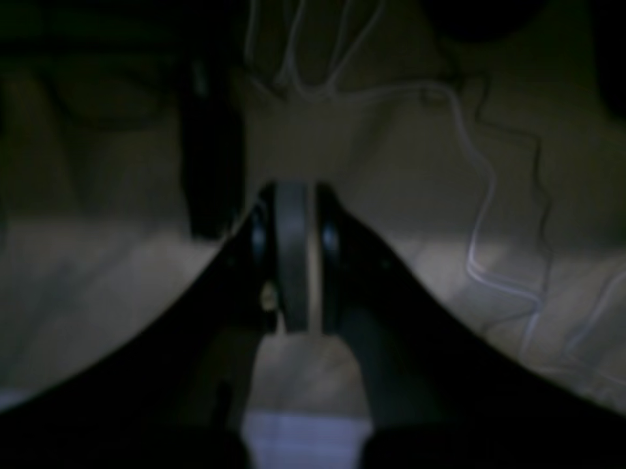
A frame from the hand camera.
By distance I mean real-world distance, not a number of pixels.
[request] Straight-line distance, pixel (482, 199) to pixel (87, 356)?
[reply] Around 1.10 meters
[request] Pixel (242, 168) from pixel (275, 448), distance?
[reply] Around 0.83 meters
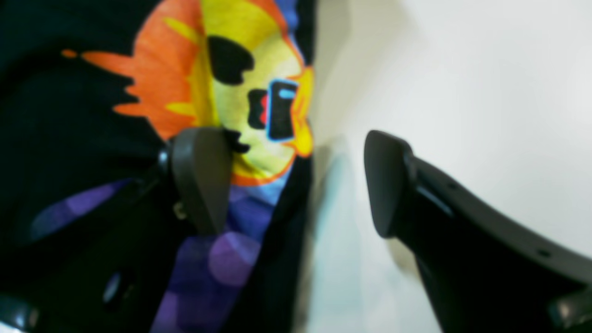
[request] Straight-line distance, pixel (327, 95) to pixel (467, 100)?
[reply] Around 0.06 meters
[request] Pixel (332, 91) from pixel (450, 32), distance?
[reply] Around 0.06 meters
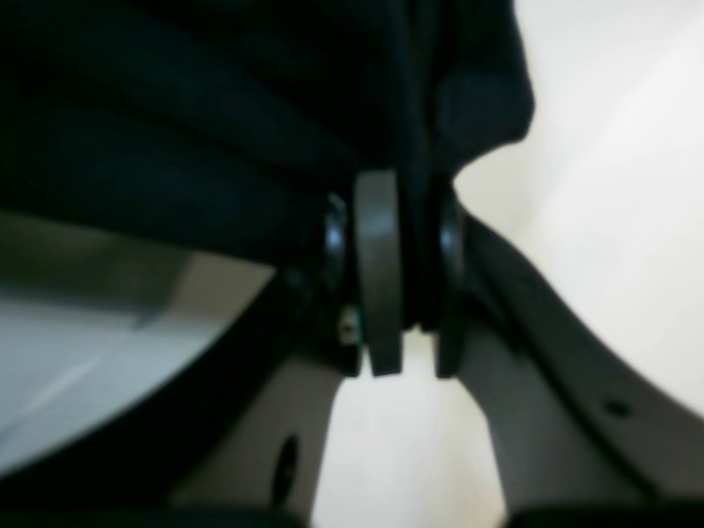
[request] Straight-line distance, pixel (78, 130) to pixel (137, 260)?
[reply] Around 0.04 meters
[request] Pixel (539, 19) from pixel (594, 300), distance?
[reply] Around 0.13 meters
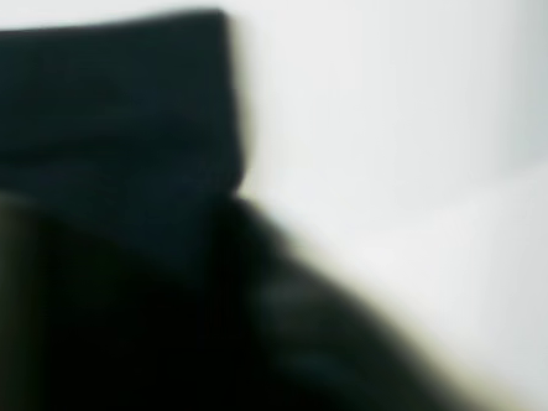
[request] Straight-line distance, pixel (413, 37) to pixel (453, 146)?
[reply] Around 0.02 meters
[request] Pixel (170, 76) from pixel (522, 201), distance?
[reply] Around 0.06 meters
